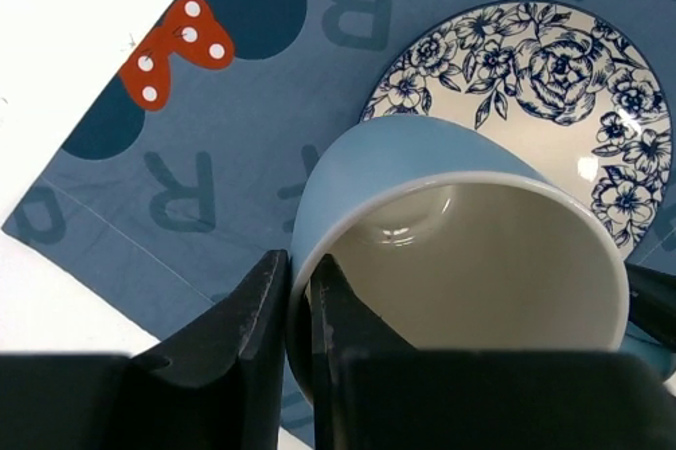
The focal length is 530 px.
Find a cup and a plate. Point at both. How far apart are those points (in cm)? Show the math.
Cup: at (453, 239), depth ≈ 20.7 cm
Plate: at (543, 77), depth ≈ 34.6 cm
Difference in the image plane ≈ 13.6 cm
Depth difference = 34.6 − 20.7 = 13.9 cm
Distance = √(difference in the image plane² + depth difference²) = √(13.6² + 13.9²) = 19.4 cm
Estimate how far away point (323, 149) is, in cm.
36.1
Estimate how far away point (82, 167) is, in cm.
35.8
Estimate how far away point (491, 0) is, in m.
0.338
